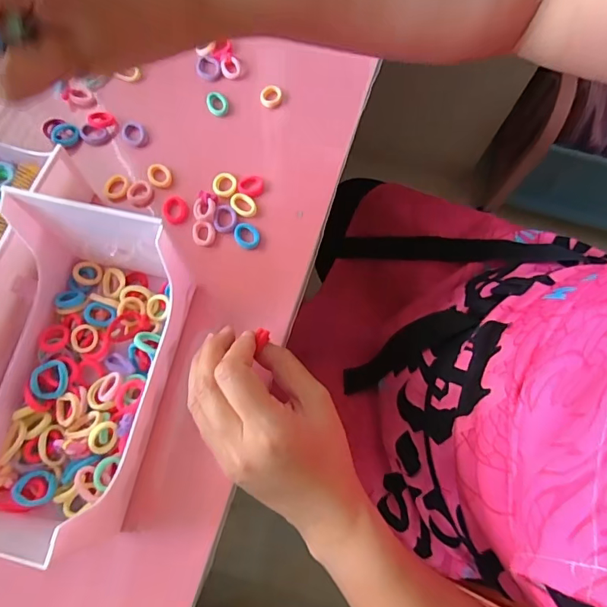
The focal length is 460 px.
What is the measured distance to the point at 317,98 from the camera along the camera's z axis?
0.398m

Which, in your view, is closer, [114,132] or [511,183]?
[114,132]

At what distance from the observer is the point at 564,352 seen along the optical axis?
0.256 m

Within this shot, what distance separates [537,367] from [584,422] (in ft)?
0.205

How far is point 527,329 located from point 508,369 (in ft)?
0.112

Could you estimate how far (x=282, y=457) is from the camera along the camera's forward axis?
248mm

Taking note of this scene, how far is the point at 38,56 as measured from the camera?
20.0 centimetres

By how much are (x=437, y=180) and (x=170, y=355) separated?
3.542 feet

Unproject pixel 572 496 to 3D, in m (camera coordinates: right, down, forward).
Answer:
(0.122, 0.088, 0.203)

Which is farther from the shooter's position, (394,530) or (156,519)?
(394,530)

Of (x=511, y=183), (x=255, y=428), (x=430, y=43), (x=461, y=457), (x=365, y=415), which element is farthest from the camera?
(x=511, y=183)

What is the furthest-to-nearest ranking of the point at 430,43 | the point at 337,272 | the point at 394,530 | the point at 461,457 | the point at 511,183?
the point at 511,183 → the point at 337,272 → the point at 394,530 → the point at 461,457 → the point at 430,43

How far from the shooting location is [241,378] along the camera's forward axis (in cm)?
24.5

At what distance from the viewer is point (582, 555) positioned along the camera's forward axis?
7.61 inches

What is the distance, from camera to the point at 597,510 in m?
0.187

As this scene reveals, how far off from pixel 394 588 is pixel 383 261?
423 mm

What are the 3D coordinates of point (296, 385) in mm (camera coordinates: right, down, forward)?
(-4, 52, 281)

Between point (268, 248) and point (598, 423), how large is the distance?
0.792ft

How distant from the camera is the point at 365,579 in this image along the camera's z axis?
0.870 ft

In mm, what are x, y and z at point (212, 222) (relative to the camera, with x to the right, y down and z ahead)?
(-70, -62, 353)

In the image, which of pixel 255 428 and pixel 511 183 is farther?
pixel 511 183

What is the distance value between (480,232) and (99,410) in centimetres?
44.6

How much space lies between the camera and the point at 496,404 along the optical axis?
32.2cm
